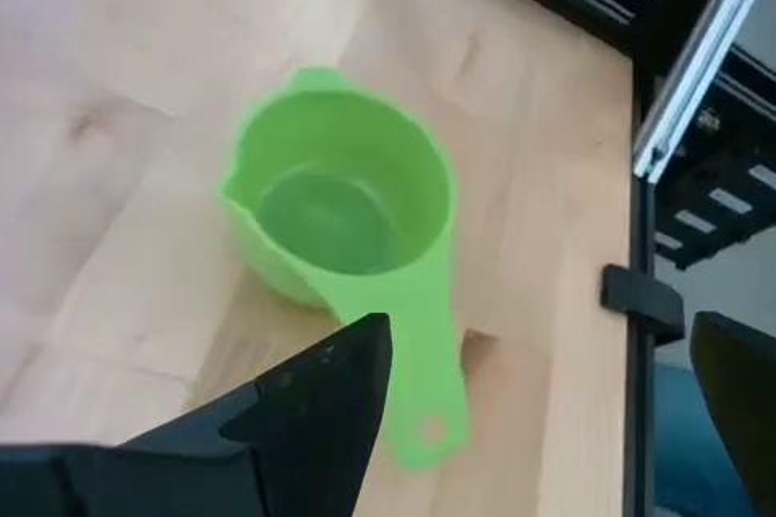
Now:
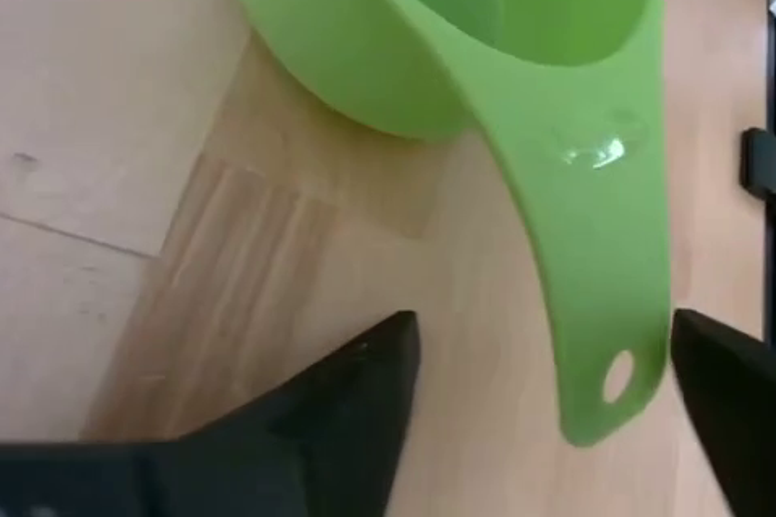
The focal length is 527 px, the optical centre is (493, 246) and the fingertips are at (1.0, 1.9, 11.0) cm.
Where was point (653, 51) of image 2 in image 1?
[445, 255]
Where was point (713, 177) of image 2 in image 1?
[578, 300]
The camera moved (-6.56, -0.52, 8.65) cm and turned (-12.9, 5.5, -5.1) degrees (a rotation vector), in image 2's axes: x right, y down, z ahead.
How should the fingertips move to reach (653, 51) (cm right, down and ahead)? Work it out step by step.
Same point in image 1: (445, 255)
Lens distortion: small
Without the rotation = (445, 255) rotated by (12.9, -5.5, 5.1) degrees = (396, 127)
Shift in x = 396 - 653 = -257 px
Pixels from centre = 396 - 493 = -97 px
Depth = (focal length · move right - pixels from centre · move ahead) / shift = (527 · (-6.56) - (-97) · 8.65) / (-257) = (-3457.12 - (-839.05)) / (-257) = -2618.07 / (-257) = 10.2 cm
Right of the camera = (x - centre x) · depth / focal length = (653 - 493) · 10.2 / 527 = 3.1 cm
Down from the camera = (y - centre y) · depth / focal length = (51 - 246) · 10.2 / 527 = -3.8 cm
From the fingertips = (right, down, depth) - fingertips = (3.1, -3.8, 10.2) - (1.0, 1.9, 11.0) = (2.1, -5.7, -0.8) cm
Between the fingers? no
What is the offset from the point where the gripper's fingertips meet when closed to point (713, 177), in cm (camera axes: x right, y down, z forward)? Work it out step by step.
Same point in image 1: (578, 300)
Lens distortion: small
Without the rotation = (578, 300) rotated by (12.9, -5.5, 5.1) degrees = (527, 186)
Shift in x = 527 - 713 = -186 px
Pixels from centre = 527 - 493 = 34 px
Depth = (focal length · move right - pixels from centre · move ahead) / shift = (527 · (-6.56) - 34 · 8.65) / (-186) = (-3457.12 - 294.1) / (-186) = -3751.22 / (-186) = 20.2 cm
Right of the camera = (x - centre x) · depth / focal length = (713 - 493) · 20.2 / 527 = 8.4 cm
Down from the camera = (y - centre y) · depth / focal length = (177 - 246) · 20.2 / 527 = -2.6 cm
From the fingertips = (right, down, depth) - fingertips = (8.4, -2.6, 20.2) - (1.0, 1.9, 11.0) = (7.4, -4.5, 9.2) cm
Between the fingers? no
